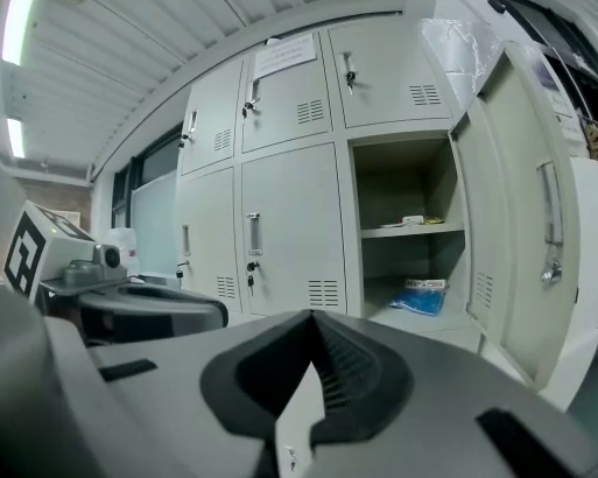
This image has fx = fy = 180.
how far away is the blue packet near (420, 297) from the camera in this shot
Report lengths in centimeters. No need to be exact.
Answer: 42
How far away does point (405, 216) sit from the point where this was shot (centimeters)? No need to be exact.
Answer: 67
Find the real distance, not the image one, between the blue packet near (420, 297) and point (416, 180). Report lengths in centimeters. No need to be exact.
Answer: 51
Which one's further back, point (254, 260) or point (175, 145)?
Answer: point (175, 145)
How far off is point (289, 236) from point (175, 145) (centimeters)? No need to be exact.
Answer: 256
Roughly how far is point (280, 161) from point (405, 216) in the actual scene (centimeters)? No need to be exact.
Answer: 57
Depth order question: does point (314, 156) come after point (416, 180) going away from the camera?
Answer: No.
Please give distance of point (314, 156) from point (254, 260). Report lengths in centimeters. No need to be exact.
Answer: 30
